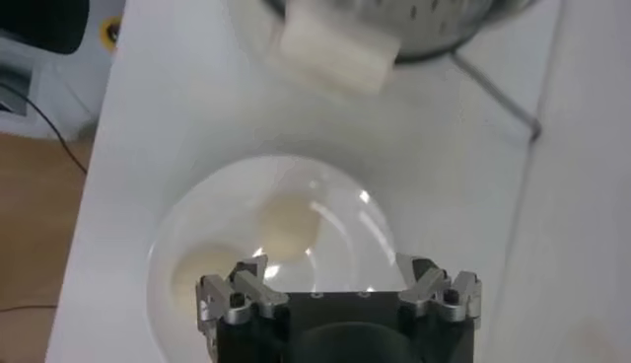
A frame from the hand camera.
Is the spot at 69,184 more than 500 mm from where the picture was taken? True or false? true
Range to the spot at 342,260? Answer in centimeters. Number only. 42.9
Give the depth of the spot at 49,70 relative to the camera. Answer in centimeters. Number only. 78.6
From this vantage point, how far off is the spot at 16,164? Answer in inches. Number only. 38.8
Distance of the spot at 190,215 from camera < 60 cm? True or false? true
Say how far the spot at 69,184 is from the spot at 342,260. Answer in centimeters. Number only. 101.3
